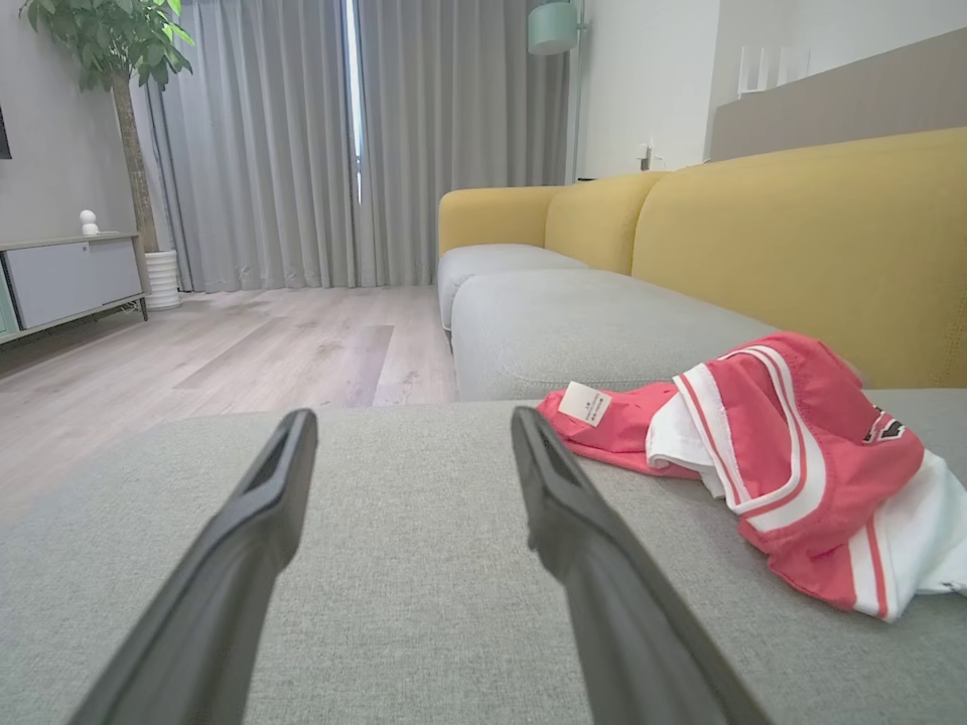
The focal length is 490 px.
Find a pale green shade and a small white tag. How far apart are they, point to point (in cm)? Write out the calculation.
Pale green shade: at (547, 36), depth: about 280.2 cm
Small white tag: at (583, 404), depth: about 36.6 cm
Gap across the image: about 213.9 cm
Depth gap = 280.2 - 36.6 = 243.6 cm
Total distance = sqrt(gap across the image^2 + depth gap^2) = sqrt(213.9^2 + 243.6^2) = 324.2 cm
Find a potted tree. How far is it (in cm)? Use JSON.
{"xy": [122, 33], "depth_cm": 259.6}
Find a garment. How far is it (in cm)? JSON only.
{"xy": [865, 522], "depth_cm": 25.2}
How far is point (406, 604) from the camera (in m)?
0.251
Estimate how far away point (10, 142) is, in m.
2.286
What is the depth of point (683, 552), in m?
0.272
